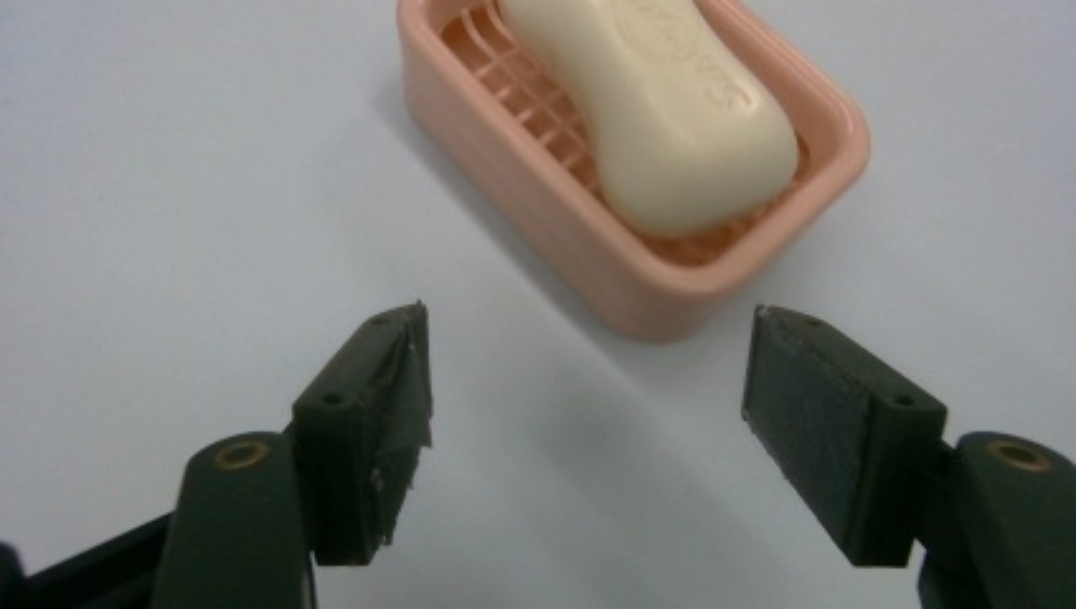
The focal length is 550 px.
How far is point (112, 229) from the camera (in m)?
0.15
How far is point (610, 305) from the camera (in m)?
0.15
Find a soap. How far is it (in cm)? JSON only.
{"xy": [661, 115], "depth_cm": 12.8}
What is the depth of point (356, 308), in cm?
15.1
